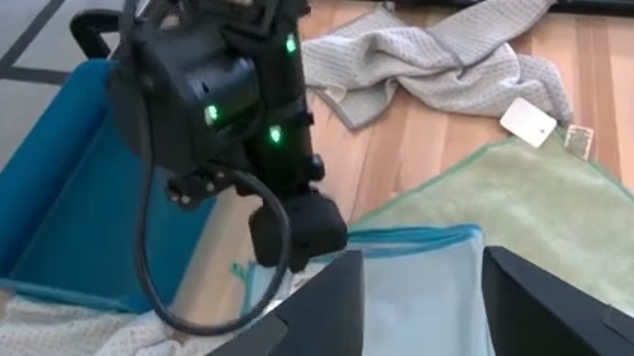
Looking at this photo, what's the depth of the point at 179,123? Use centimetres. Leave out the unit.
26.7
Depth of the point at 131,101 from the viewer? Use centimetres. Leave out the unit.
27.6
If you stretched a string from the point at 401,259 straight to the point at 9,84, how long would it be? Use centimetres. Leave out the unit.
215.0
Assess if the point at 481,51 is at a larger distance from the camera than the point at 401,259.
yes
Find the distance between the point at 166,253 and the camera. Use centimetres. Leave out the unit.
47.7
